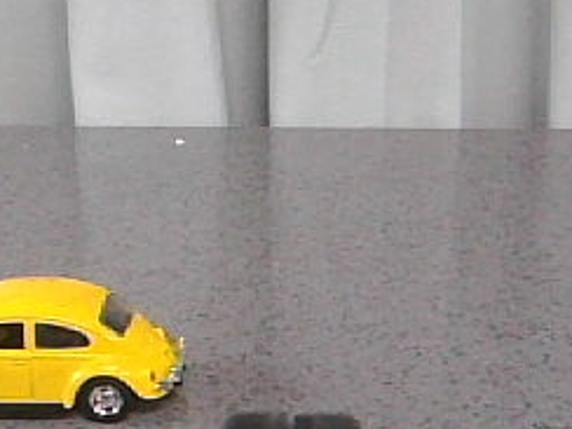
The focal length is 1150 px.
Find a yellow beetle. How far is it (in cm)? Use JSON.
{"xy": [59, 341], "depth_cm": 39.2}
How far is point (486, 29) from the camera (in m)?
0.734
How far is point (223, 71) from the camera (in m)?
0.755
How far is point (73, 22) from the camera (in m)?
0.748
